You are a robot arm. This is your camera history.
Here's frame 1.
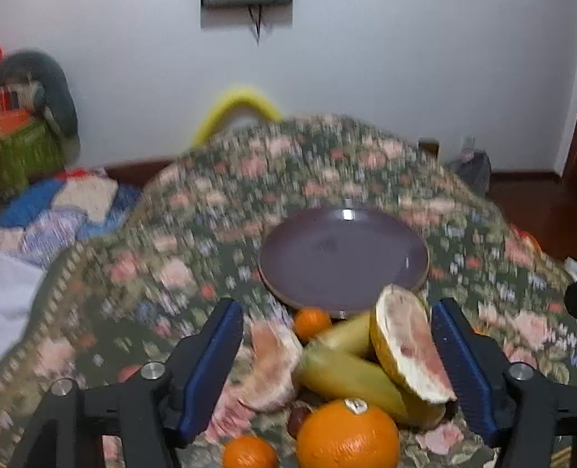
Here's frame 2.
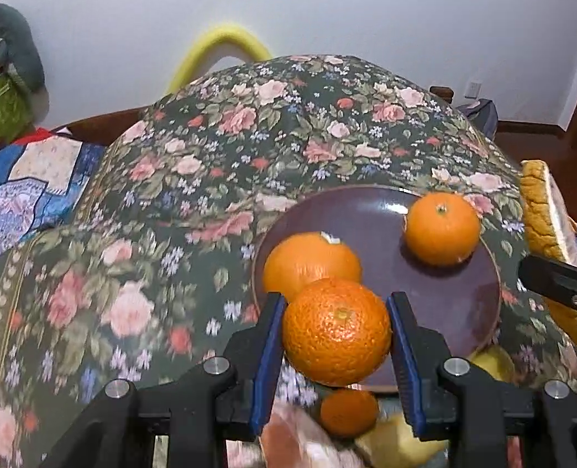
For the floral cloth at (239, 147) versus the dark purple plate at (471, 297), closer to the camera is the dark purple plate.
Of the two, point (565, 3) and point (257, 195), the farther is point (565, 3).
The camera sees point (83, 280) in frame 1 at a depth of 39.2cm.
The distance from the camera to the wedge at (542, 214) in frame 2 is 12.7cm.
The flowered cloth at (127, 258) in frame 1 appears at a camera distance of 39.5cm.
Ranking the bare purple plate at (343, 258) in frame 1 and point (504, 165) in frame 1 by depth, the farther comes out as point (504, 165) in frame 1.
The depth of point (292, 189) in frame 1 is 62.6cm.
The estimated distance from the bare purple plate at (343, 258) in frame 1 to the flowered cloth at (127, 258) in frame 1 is 26.7cm.
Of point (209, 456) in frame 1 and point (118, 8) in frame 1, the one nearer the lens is point (209, 456) in frame 1.
